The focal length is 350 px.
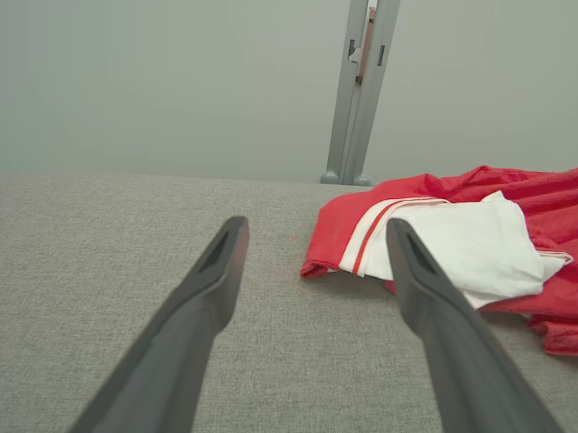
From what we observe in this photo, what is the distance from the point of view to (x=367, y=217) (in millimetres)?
262

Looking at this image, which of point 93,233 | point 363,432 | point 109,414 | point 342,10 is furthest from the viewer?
point 342,10

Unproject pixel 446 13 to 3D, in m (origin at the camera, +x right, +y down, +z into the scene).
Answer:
(0.274, -0.354, 0.573)

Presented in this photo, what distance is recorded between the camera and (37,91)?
24.35 inches

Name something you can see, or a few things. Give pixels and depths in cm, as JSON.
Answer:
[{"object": "post", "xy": [352, 74], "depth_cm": 63.5}]

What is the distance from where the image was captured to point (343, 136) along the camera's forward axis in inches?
27.58

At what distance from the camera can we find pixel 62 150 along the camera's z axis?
681 mm

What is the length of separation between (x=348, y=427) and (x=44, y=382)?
0.538ft

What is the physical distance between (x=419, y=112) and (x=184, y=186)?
50.0 centimetres

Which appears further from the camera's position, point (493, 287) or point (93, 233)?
point (93, 233)

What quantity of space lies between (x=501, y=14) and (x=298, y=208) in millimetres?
553

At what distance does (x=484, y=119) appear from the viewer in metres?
0.681

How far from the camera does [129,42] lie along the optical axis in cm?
58.5

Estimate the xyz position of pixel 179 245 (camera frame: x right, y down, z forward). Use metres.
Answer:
(-0.089, 0.024, 0.287)

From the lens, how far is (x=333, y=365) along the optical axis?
206 mm

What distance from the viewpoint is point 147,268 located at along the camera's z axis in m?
0.262

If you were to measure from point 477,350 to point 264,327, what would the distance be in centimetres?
17.6

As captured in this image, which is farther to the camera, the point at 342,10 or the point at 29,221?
the point at 342,10
